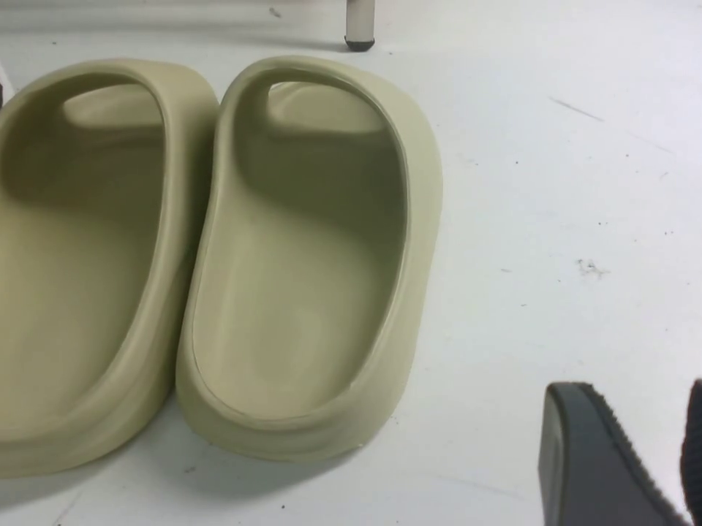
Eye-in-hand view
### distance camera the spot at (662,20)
0.514 meters

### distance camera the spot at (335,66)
0.303 meters

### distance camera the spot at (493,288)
0.317 meters

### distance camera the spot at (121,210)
0.322 meters

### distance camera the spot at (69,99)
0.323 meters

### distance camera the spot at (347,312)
0.280 meters

